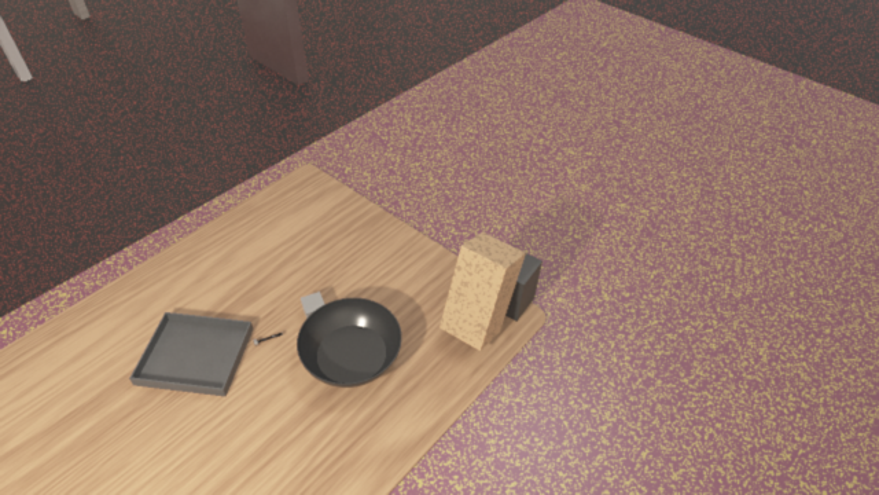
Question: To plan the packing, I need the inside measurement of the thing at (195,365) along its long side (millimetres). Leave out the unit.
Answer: 86

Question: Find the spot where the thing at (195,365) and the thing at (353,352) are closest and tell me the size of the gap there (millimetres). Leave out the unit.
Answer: 58

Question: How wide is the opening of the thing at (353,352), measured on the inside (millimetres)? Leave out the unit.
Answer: 97

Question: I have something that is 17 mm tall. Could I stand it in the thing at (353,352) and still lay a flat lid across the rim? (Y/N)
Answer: Y.

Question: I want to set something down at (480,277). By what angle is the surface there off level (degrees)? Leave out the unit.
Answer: 70

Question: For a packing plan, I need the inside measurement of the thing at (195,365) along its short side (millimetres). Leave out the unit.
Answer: 75

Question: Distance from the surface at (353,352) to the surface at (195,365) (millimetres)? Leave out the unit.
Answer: 151

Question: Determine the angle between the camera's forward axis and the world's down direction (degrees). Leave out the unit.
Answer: 44

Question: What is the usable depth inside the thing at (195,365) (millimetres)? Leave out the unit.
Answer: 11

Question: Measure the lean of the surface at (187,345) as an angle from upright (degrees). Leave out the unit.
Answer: 90

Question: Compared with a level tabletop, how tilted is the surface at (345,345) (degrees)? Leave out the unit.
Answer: 0

